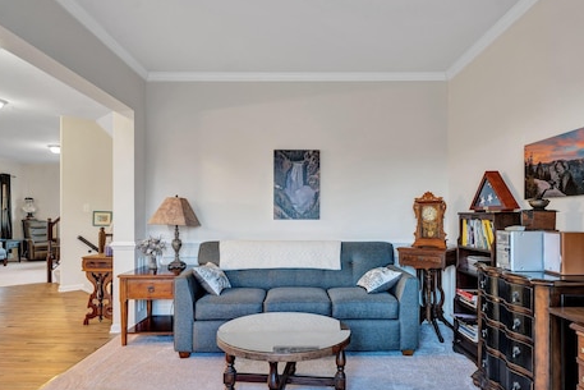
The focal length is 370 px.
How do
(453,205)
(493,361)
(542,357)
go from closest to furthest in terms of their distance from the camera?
(542,357) < (493,361) < (453,205)

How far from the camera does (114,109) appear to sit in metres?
3.74

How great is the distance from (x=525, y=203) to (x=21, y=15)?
139 inches

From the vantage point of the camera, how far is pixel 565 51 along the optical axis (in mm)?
2350

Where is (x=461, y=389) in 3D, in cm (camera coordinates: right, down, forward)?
(115, 131, 242)

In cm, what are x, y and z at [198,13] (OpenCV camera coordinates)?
(-70, -136, 290)

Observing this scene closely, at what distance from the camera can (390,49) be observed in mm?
3480

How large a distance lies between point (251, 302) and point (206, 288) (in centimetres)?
45

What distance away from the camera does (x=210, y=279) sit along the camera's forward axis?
3.22 metres

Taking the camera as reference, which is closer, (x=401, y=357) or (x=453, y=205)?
(x=401, y=357)

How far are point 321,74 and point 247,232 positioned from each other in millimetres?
1869

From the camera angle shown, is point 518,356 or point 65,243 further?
point 65,243

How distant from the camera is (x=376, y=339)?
299 centimetres

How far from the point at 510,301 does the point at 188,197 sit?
3.16 meters

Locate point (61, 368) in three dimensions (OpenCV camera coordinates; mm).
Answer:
(-1783, 1353, 2857)

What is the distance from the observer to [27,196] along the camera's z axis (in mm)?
10438

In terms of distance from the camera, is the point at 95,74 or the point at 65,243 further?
the point at 65,243

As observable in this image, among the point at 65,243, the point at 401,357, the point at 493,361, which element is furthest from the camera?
the point at 65,243

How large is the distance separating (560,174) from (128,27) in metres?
3.36

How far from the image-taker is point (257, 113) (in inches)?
162

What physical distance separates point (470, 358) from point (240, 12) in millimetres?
3230

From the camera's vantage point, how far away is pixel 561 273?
199 cm

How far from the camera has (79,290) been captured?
5.73 metres
